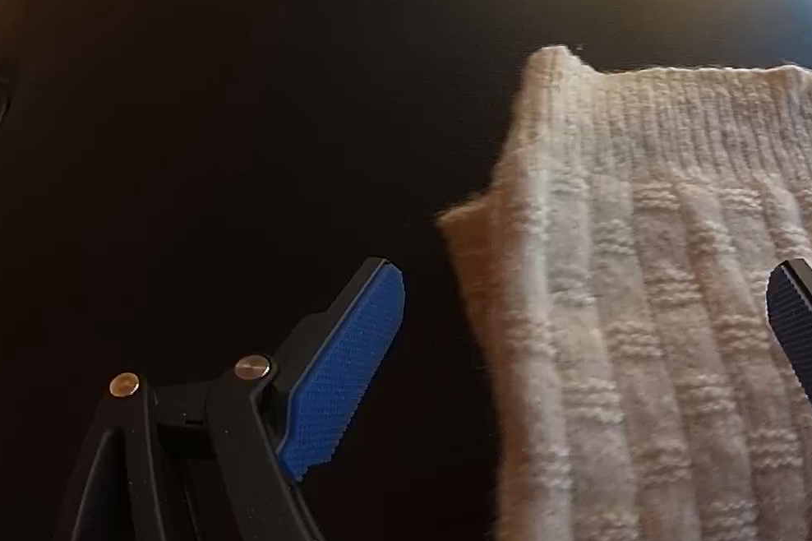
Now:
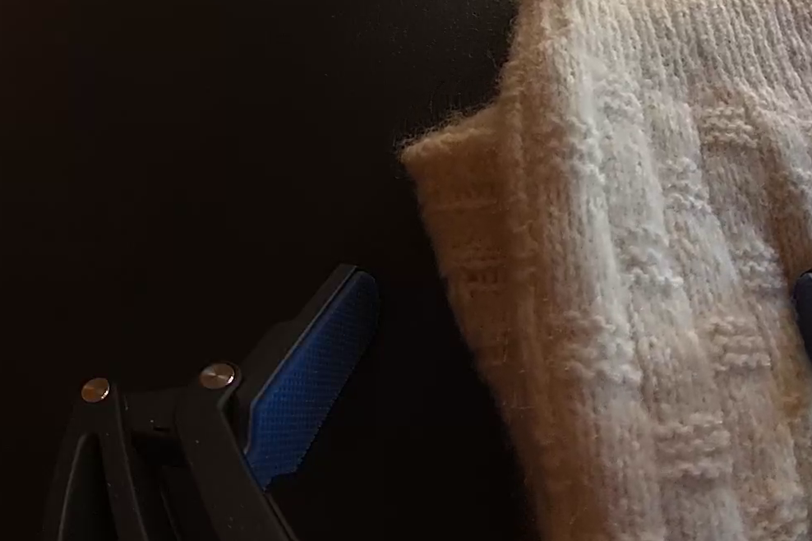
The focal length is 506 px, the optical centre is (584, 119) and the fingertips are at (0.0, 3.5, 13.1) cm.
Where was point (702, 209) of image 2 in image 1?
[624, 253]
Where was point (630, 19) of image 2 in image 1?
[591, 124]
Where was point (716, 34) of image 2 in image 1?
[658, 130]
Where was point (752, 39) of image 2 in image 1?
[689, 129]
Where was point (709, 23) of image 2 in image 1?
[655, 121]
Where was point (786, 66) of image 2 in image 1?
[716, 147]
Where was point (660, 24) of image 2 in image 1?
[614, 125]
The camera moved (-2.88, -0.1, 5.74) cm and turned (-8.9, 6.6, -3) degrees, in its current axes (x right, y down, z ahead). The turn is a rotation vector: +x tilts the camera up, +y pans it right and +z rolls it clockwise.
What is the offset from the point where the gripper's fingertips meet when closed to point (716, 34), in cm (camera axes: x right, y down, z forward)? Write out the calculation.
In image 1: (658, 130)
Lens distortion: small
With the camera's turn undone = (658, 130) rotated by (8.9, -6.6, 3) degrees = (601, 54)
Parallax in x = 601 - 716 = -115 px
Pixels from centre = 601 - 584 = 17 px
Depth = (focal length * move right - pixels from centre * move ahead) / parallax = (506 * (-2.88) - 17 * 5.74) / (-115) = (-1457.28 - 97.58) / (-115) = -1554.86 / (-115) = 13.5 cm
Right of the camera: about 3.7 cm
Down from the camera: about -2.3 cm
From the fingertips = (right, down, depth) - fingertips = (3.7, -2.3, 13.5) - (0.0, 3.5, 13.1) = (3.7, -5.8, 0.4) cm
Between the fingers? no
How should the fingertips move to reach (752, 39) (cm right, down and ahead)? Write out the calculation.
In image 1: (689, 129)
Lens distortion: small
With the camera's turn undone = (689, 129) rotated by (8.9, -6.6, 3) degrees = (631, 54)
Parallax in x = 631 - 752 = -121 px
Pixels from centre = 631 - 584 = 47 px
Depth = (focal length * move right - pixels from centre * move ahead) / parallax = (506 * (-2.88) - 47 * 5.74) / (-121) = (-1457.28 - 269.78) / (-121) = -1727.06 / (-121) = 14.3 cm
Right of the camera: about 5.0 cm
Down from the camera: about -2.4 cm
From the fingertips = (right, down, depth) - fingertips = (5.0, -2.4, 14.3) - (0.0, 3.5, 13.1) = (5.0, -5.9, 1.2) cm
Between the fingers? no
